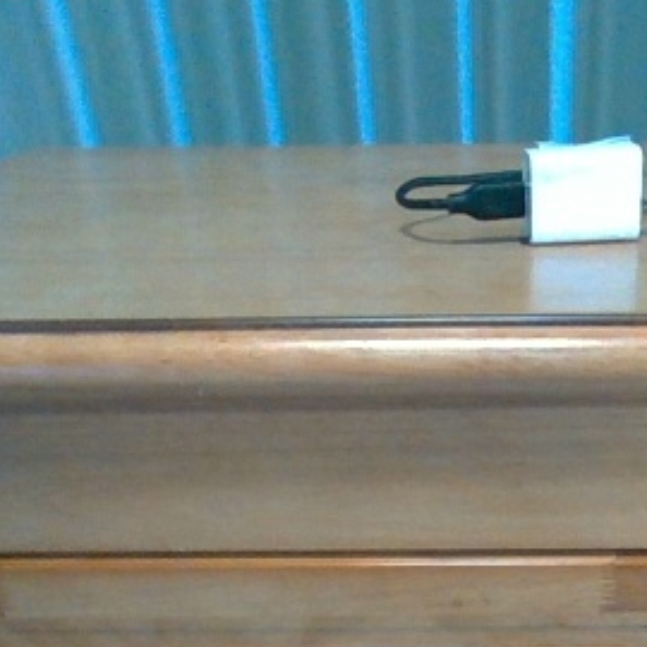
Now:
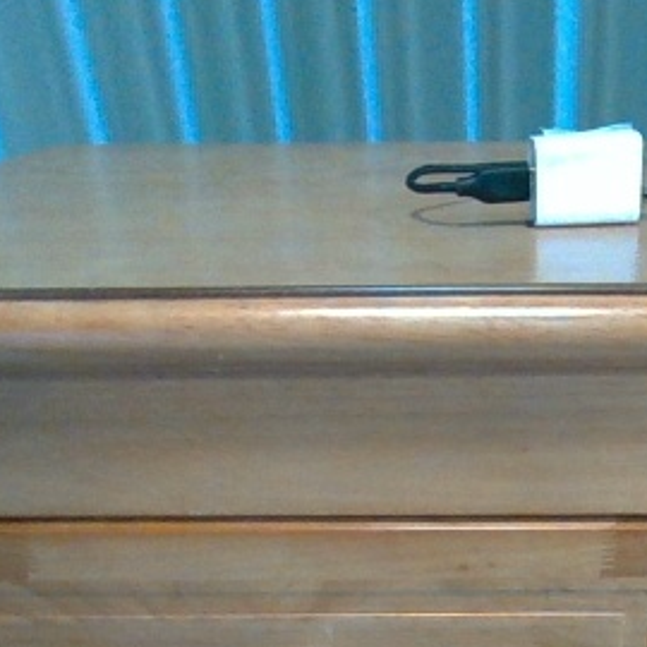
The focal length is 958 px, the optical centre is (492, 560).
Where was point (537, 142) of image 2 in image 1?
[533, 156]
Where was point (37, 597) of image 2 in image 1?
[14, 635]
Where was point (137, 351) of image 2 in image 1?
[113, 385]
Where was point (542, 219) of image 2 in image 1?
[538, 236]
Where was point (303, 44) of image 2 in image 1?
[294, 38]
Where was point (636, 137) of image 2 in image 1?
[635, 151]
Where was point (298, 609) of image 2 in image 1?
[286, 646]
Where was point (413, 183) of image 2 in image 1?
[403, 198]
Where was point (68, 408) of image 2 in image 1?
[42, 443]
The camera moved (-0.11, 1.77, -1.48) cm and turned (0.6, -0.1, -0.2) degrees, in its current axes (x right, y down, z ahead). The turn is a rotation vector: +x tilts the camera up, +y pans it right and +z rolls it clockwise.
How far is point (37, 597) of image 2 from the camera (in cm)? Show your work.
Match in image 1: (14, 635)
Lens distortion: small
Without the rotation = (14, 635) rotated by (-0.6, 0.1, 0.2) degrees = (15, 643)
Disparity in y = 643 - 597 = 46 px
Pixels from centre = 643 - 560 = 83 px
Depth = (focal length * move down - pixels from centre * move ahead) / disparity = (958 * 1.77 - 83 * (-1.48)) / 46 = (1695.66 - (-122.84)) / 46 = 1818.5 / 46 = 39.5 cm
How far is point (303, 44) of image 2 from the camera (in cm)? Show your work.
Match in image 1: (294, 38)
Lens distortion: small
Without the rotation = (294, 38) rotated by (-0.6, 0.1, 0.2) degrees = (299, 50)
Disparity in y = 50 - 44 = 6 px, too small to triangulate
Depth: about 130.8 cm
